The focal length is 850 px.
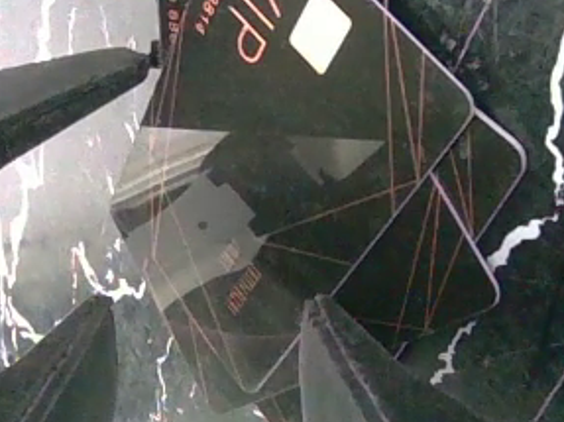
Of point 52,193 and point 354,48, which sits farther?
point 52,193

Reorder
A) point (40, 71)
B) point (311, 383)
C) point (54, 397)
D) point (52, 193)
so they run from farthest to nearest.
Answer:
point (52, 193)
point (40, 71)
point (311, 383)
point (54, 397)

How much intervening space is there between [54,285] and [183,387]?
0.081m

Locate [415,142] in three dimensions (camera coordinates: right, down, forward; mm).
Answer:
(19, -10, 128)

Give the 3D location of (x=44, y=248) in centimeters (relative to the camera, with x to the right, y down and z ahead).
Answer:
(-8.0, 1.2, 27.9)

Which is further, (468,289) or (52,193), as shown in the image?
(52,193)

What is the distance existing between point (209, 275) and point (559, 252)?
8.3cm

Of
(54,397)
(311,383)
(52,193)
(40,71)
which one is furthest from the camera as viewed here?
(52,193)

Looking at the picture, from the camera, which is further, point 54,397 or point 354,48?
point 354,48

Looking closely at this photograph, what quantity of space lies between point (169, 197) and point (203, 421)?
6.5 cm

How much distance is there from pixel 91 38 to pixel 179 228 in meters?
0.059

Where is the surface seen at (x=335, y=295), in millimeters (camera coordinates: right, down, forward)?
(9, 15, 152)

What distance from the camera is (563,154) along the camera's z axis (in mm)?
113

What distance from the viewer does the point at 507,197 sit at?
0.122 metres

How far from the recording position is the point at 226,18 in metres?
0.152

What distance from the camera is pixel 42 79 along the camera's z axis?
0.562 ft

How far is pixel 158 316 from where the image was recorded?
22.2 cm

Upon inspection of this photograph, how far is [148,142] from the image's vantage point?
0.609ft

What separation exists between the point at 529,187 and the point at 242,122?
0.058m

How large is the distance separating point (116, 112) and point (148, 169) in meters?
0.029

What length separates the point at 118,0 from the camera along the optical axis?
0.194 metres

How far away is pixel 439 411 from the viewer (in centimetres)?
9.4

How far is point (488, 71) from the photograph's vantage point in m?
0.118
